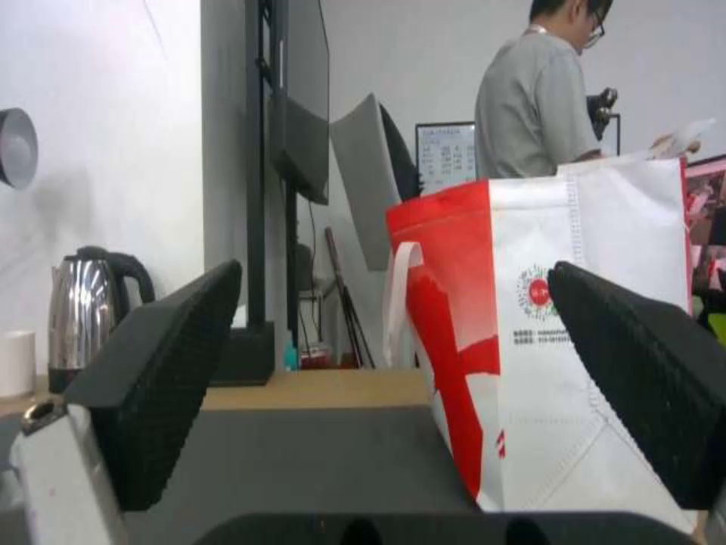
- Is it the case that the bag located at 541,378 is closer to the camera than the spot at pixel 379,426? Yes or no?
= Yes
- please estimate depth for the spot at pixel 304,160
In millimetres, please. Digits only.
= 1055
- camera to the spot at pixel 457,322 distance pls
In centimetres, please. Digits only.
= 40.2
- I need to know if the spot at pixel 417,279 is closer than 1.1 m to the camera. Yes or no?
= Yes
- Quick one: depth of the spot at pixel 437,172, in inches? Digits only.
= 107.8
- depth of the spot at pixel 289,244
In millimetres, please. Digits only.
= 1527
